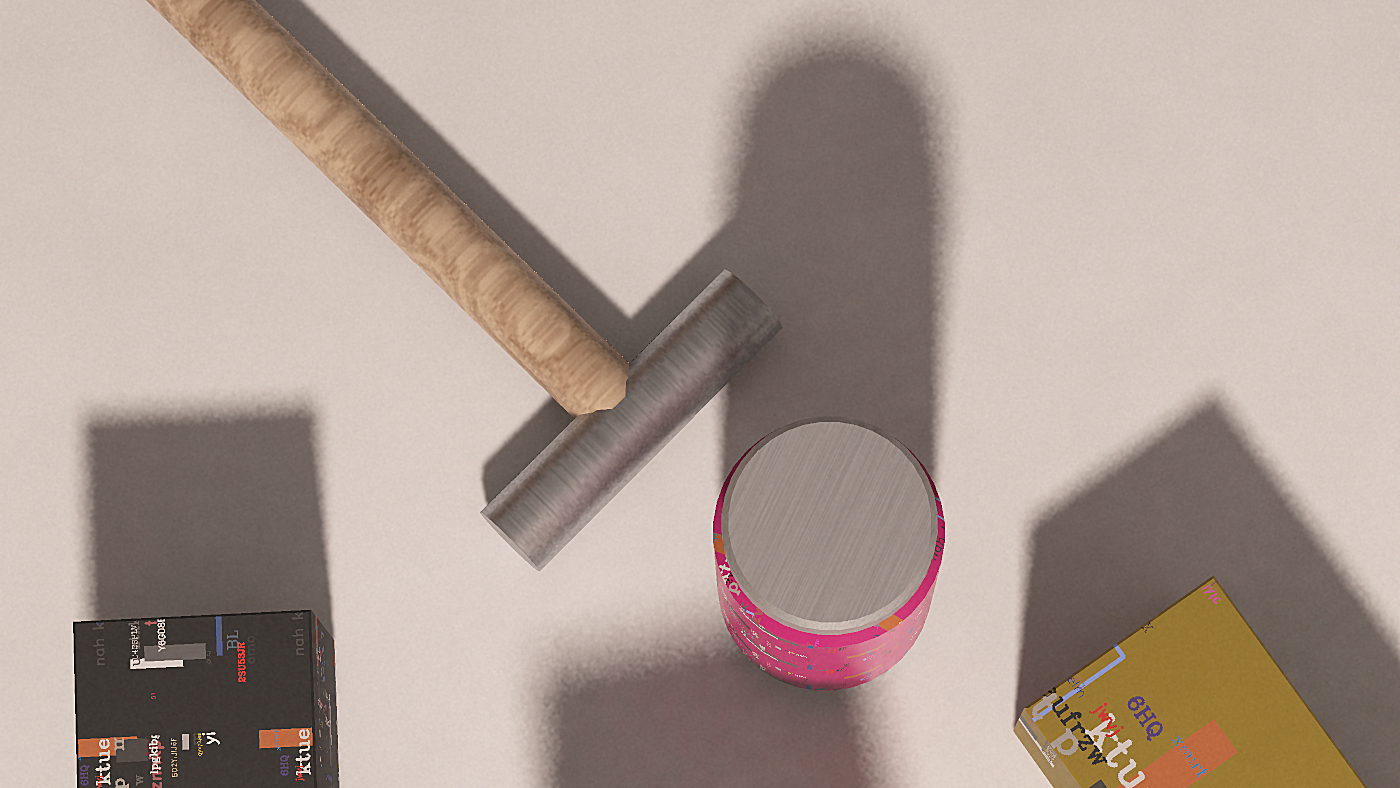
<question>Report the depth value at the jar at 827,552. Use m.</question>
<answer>1.34</answer>
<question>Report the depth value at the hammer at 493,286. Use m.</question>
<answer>1.47</answer>
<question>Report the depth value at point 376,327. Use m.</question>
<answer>1.50</answer>
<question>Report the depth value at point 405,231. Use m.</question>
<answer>1.48</answer>
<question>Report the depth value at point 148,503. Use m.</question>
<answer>1.49</answer>
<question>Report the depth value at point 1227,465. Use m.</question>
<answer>1.48</answer>
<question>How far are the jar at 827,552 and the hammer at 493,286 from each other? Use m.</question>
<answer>0.19</answer>
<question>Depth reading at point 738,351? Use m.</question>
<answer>1.47</answer>
